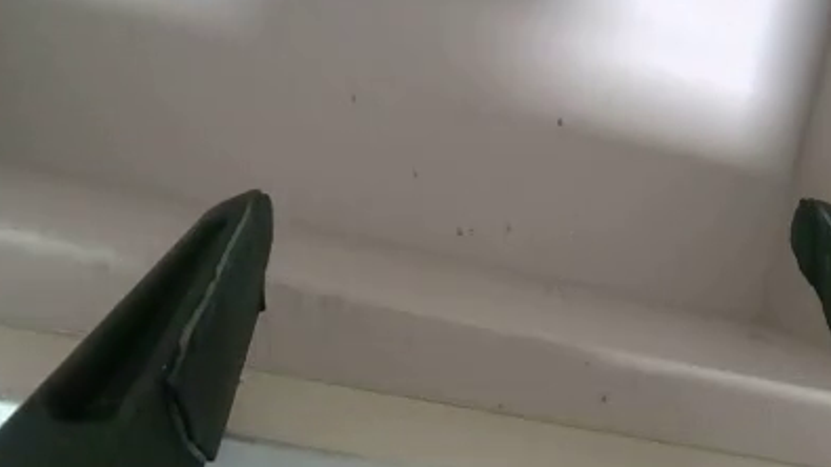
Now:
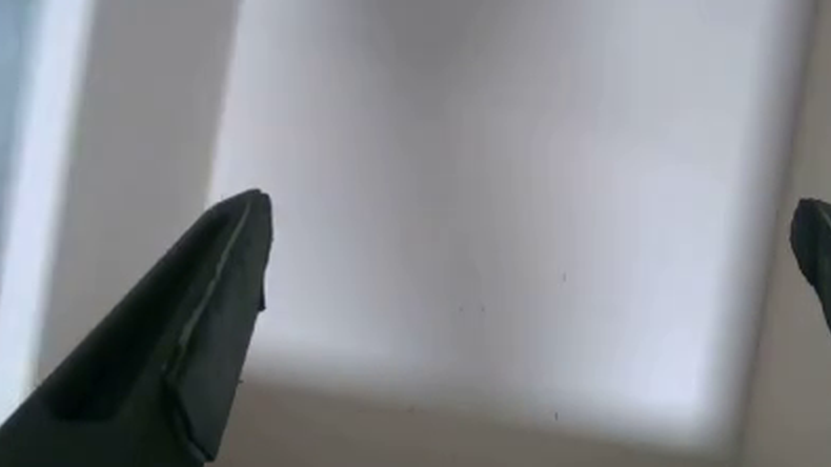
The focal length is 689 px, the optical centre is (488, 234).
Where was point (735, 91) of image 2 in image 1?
[729, 80]
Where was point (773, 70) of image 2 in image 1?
[779, 56]
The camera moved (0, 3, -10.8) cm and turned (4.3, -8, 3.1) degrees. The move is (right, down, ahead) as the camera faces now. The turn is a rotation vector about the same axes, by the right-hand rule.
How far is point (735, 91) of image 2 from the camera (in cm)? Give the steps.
Same point in image 1: (729, 80)
Lens distortion: small
Corrected for the turn = (729, 80) rotated by (-4.3, 8, -3.1) degrees = (831, 110)
Parallax in x = 831 - 735 = 96 px
Pixels from centre = 831 - 488 = 343 px
Depth = (focal length · move right - pixels from centre · move ahead) / parallax = (689 · 0 - 343 · (-10.8)) / 96 = (0 - (-3704.4)) / 96 = 3704.4 / 96 = 38.6 cm
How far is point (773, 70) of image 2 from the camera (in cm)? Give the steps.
Same point in image 1: (779, 56)
Lens distortion: small
Corrected for the turn = (779, 56) rotated by (-4.3, 8, -3.1) degrees = (884, 81)
Parallax in x = 884 - 773 = 111 px
Pixels from centre = 884 - 488 = 396 px
Depth = (focal length · move right - pixels from centre · move ahead) / parallax = (689 · 0 - 396 · (-10.8)) / 111 = (0 - (-4276.8)) / 111 = 4276.8 / 111 = 38.5 cm
